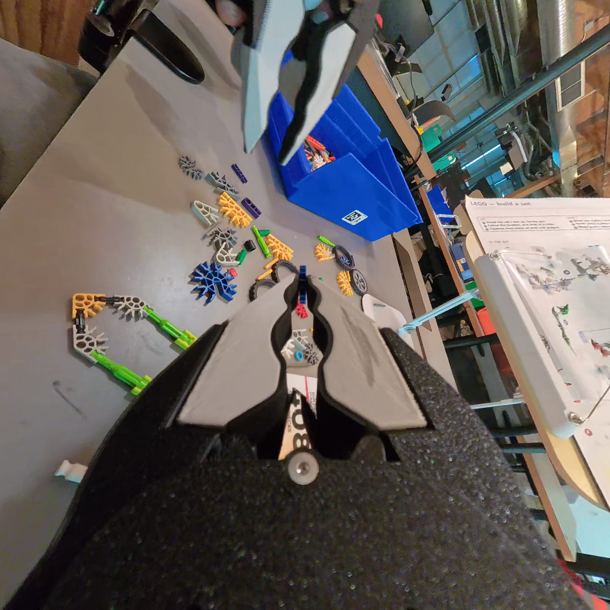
Q: At what distance from the camera does the spot at x=145, y=177 appear (cm)?
A: About 20.4 cm.
Q: What is the direct line distance between the spot at x=119, y=455 and the spot at x=16, y=400 (cm)?
A: About 10.6 cm.
Q: From the camera, how far is the spot at x=193, y=52 (cm)?
A: About 31.7 cm.
Q: How far away does the spot at x=329, y=296 sit from the point where this was shot (cm)?
A: About 11.4 cm.
Q: please estimate depth for the spot at x=119, y=455
Measure in cm.
A: About 5.7 cm.
Q: Estimate how far the spot at x=145, y=177 lies from the spot at x=141, y=519 in the physical scene. Measure in cm.
A: About 23.3 cm.
